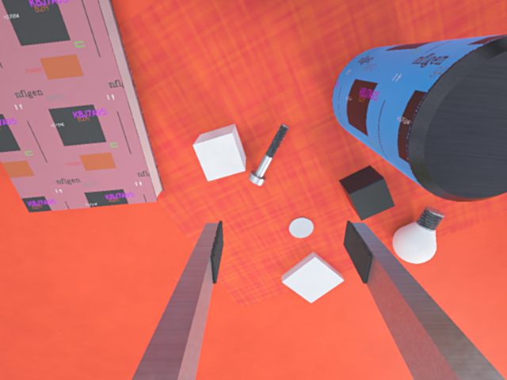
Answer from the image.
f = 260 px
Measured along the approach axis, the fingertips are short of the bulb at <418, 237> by 121 mm.
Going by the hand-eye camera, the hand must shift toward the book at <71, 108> up.
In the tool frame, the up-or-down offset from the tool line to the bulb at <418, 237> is 84 mm down.
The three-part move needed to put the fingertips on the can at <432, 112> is 56 mm right, 38 mm up and 22 mm forward.
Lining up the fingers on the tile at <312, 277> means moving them 52 mm right and 150 mm down.
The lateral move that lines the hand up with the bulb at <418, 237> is 138 mm right.
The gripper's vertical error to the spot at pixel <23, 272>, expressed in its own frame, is 151 mm down.
